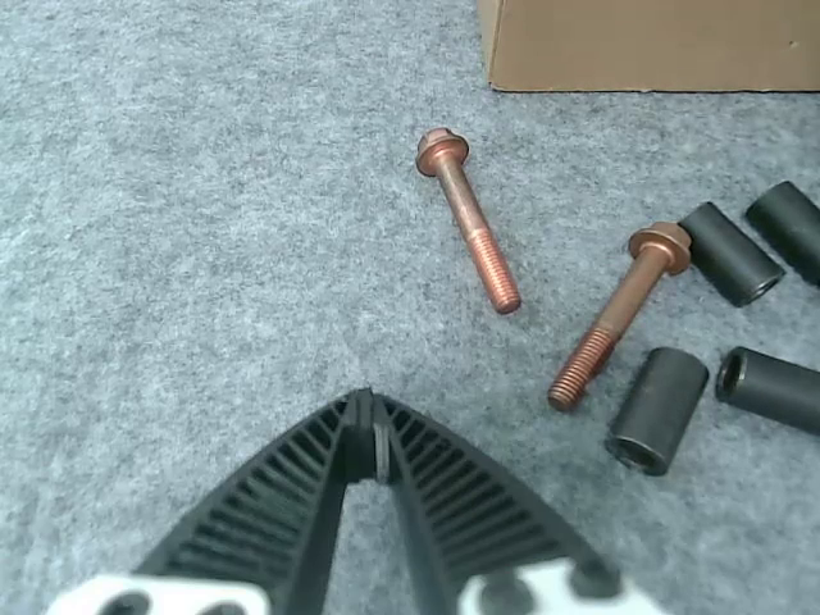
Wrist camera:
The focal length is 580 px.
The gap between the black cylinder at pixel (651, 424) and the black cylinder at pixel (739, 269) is 0.03 m.
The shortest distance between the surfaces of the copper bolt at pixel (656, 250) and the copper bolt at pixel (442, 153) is 0.02 m.
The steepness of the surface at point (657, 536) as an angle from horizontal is 0°.
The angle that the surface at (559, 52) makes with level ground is 89°.
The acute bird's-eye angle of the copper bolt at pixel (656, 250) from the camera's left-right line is 58°.
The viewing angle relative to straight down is 30°.
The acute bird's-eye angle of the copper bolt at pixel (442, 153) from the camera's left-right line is 77°.
